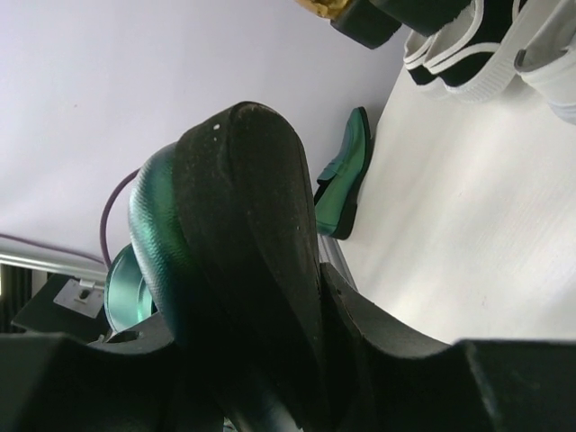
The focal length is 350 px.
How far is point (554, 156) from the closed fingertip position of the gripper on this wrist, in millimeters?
355

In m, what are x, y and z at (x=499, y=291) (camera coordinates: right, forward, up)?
(0.232, 0.383, -0.079)

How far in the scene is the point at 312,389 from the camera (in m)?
0.083

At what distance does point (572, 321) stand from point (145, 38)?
80.8cm

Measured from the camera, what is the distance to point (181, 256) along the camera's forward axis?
70mm

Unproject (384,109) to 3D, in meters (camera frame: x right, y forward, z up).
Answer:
(0.210, 0.761, 0.237)

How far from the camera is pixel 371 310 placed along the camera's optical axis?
0.091 metres

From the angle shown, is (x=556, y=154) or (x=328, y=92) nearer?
(x=556, y=154)

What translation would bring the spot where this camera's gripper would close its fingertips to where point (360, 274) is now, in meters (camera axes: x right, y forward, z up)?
(0.149, 0.556, -0.092)

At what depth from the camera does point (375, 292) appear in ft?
2.075

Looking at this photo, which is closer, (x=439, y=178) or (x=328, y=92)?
(x=439, y=178)

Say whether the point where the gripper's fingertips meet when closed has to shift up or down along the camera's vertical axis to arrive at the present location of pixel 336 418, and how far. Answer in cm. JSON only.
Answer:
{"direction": "down", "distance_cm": 3.0}

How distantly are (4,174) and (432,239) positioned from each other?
93.2 centimetres

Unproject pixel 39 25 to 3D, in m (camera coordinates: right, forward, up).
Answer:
(-0.481, 0.675, 0.374)

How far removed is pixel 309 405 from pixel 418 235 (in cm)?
50.6

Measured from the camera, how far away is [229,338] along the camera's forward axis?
73mm

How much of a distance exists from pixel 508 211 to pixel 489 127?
123 millimetres

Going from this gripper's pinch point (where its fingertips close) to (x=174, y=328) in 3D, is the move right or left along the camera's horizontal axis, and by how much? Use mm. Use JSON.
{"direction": "left", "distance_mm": 20}

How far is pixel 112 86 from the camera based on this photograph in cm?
74.3

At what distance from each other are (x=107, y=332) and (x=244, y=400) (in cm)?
101.2

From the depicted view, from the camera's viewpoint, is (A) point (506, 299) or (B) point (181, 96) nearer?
(A) point (506, 299)

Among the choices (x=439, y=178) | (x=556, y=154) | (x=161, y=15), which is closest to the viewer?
(x=556, y=154)

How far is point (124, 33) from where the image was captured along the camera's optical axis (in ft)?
2.281

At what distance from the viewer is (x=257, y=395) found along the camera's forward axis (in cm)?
8.0

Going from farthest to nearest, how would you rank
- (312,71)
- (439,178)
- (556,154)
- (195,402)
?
(312,71), (439,178), (556,154), (195,402)

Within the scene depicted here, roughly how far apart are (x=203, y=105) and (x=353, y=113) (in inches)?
13.20

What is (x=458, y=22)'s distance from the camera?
1.291ft
